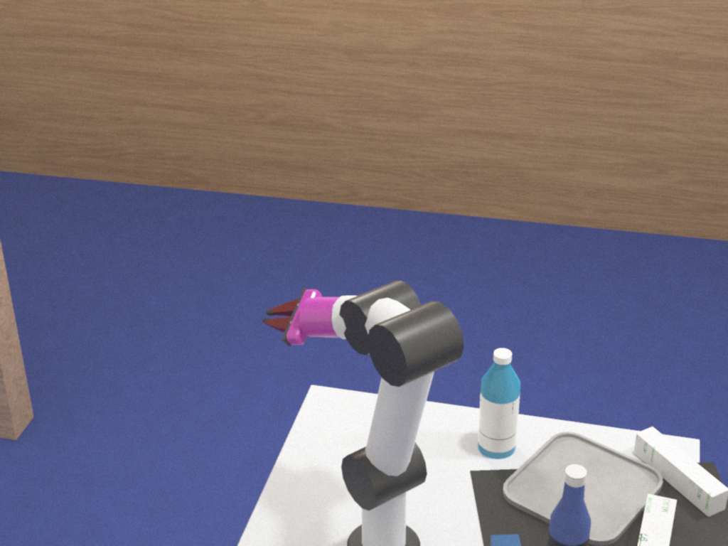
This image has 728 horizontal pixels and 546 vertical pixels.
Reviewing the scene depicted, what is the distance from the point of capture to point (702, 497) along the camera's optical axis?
6.477ft

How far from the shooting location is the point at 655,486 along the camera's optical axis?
203.5 centimetres

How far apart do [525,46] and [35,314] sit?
186.0 centimetres

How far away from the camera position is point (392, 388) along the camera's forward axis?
1.64m

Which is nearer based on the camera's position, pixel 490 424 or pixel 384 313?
pixel 384 313

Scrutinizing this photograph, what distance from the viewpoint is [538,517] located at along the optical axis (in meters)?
1.97

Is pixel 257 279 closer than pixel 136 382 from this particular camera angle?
No

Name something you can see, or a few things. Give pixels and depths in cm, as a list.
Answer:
- bottle (571, 512): 174.3 cm

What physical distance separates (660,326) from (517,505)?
1.97 meters

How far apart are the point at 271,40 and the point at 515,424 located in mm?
2511

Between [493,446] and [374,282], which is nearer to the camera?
[493,446]

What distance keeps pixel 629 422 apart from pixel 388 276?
1.04 metres

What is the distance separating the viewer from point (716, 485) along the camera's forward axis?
77.72 inches

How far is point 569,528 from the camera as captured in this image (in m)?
1.75

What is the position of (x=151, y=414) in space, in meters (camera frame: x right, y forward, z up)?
(-0.611, 3.456, -0.408)

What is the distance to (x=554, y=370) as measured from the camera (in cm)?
362.8

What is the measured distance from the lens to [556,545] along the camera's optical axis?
69.83 inches

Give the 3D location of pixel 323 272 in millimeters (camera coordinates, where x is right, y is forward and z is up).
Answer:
(-140, 4121, 1)
